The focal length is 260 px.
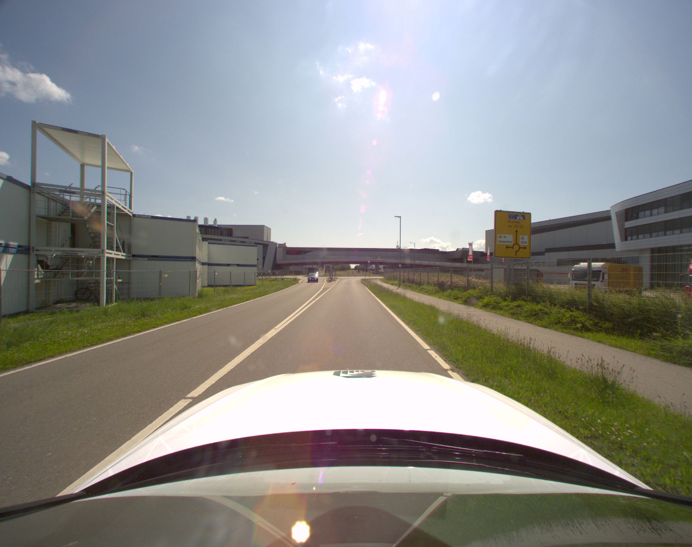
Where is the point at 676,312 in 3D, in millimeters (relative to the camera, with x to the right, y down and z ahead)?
(6961, 849, 5530)

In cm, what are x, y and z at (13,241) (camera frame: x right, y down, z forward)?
(-1370, -120, 1052)

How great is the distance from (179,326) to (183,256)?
12948 mm

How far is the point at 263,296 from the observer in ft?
56.6

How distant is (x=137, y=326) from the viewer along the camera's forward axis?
730 centimetres

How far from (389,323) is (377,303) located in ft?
15.7

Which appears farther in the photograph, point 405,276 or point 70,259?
point 405,276

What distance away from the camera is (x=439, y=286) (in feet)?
63.0

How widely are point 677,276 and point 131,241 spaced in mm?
24207

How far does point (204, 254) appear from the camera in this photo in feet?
100

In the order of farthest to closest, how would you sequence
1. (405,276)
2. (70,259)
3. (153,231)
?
(405,276)
(153,231)
(70,259)

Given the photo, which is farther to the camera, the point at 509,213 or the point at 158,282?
the point at 158,282

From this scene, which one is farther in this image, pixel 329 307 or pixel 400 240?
pixel 400 240

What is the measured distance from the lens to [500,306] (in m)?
10.6

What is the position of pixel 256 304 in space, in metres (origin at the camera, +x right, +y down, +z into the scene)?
(-4.55, 1.57, 12.55)

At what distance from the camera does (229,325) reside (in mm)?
7548

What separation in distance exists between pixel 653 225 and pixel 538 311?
66.5 m

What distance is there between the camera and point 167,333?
666 cm

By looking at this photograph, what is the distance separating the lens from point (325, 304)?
1254cm

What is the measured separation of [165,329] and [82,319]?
435 centimetres

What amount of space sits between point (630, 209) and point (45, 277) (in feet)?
280

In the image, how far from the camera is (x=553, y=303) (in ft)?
27.8

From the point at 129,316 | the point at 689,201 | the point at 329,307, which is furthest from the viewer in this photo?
the point at 689,201
